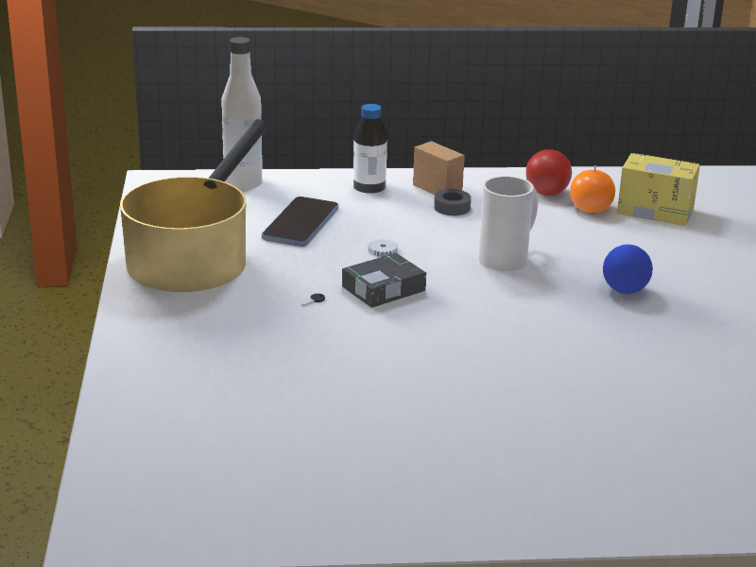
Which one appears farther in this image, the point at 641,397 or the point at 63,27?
the point at 63,27

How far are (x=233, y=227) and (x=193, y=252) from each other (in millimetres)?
66

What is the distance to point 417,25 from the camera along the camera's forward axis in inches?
204.74

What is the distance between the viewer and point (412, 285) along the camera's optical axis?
1.854 metres

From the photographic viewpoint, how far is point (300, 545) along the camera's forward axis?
1.391 metres

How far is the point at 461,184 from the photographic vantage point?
2146 millimetres

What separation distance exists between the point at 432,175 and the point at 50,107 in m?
1.347

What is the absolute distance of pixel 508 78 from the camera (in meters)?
2.512

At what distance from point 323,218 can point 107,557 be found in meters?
0.792

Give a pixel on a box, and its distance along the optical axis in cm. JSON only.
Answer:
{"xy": [384, 280], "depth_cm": 183.6}

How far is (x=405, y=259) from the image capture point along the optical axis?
1891mm

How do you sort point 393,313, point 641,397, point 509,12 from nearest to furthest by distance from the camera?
1. point 641,397
2. point 393,313
3. point 509,12

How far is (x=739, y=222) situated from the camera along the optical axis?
6.850 feet

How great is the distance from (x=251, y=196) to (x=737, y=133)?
0.998 meters

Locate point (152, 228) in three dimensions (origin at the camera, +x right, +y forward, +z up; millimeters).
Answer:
(-295, 1812, 72)

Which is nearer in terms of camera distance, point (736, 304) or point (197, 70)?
point (736, 304)

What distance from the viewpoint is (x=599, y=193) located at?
2.066 metres

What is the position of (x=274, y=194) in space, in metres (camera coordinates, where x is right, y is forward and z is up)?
(-0.160, 2.138, 0.138)
